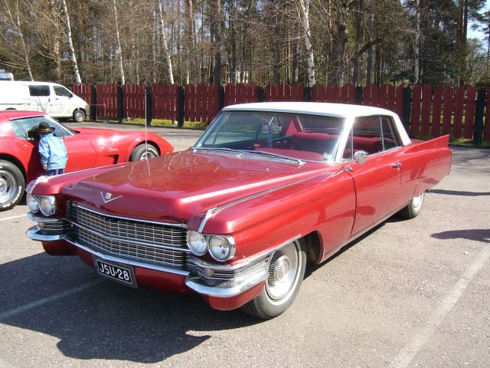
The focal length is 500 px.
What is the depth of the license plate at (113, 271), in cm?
329.4
